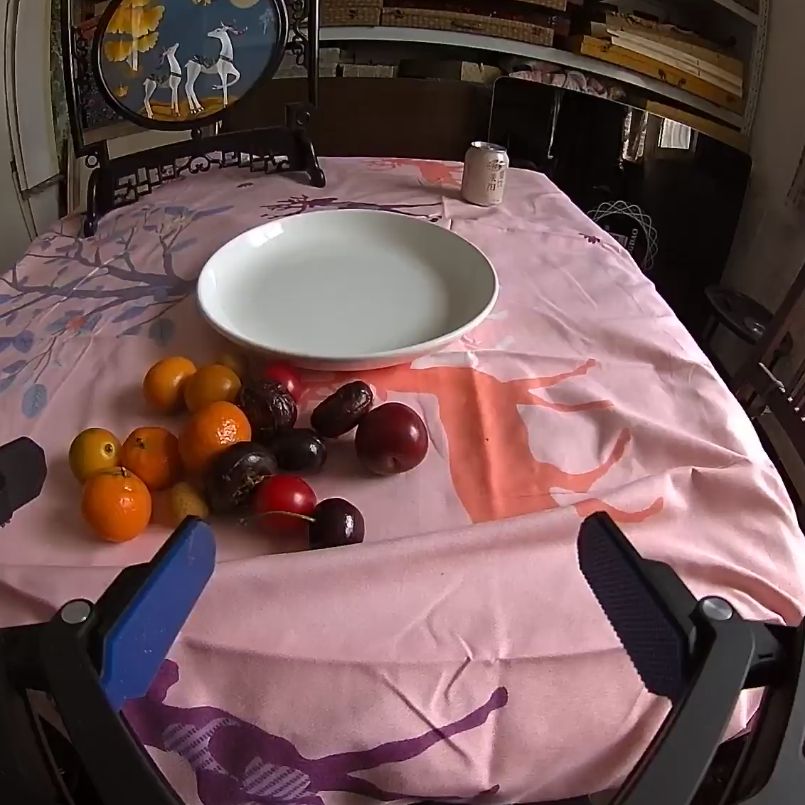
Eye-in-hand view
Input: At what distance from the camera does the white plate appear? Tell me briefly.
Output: Somewhere near 0.395 metres.
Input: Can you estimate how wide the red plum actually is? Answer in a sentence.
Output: I'd put it at 0.040 metres.
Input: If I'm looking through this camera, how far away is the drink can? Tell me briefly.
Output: Roughly 0.557 metres.
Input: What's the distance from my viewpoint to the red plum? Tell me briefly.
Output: Roughly 0.230 metres from the viewpoint.
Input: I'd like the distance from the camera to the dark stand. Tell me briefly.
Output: Somewhere near 0.443 metres.
